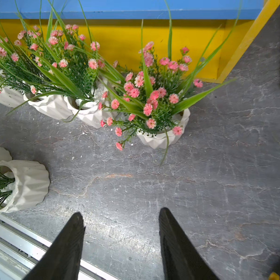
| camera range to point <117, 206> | 11.7 in |
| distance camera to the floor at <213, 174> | 11.5 in |
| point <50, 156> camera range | 13.0 in |
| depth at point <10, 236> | 12.1 in |
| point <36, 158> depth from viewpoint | 13.1 in |
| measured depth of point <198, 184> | 11.5 in |
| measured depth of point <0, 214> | 12.5 in |
